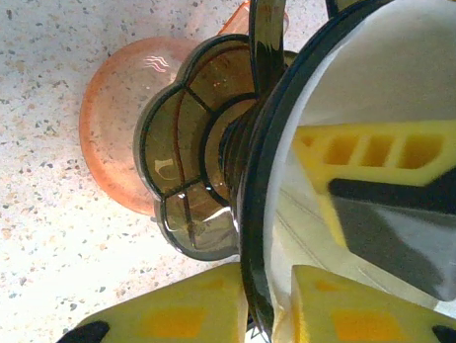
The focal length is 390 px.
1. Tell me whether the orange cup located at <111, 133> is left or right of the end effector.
Left.
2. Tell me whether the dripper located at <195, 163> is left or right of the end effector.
Left.
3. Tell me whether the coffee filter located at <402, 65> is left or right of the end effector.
Right.
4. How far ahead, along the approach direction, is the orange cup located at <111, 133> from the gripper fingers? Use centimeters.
Roughly 12.5 cm.
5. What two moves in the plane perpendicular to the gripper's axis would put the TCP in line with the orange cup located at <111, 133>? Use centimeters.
Left 8.9 cm, down 2.1 cm.
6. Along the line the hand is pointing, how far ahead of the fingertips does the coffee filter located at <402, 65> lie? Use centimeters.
Roughly 4.4 cm.
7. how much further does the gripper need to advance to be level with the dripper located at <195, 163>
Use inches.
Roughly 2.5 in.
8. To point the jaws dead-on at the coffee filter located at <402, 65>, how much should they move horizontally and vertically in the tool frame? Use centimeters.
Right 3.9 cm, up 4.2 cm.
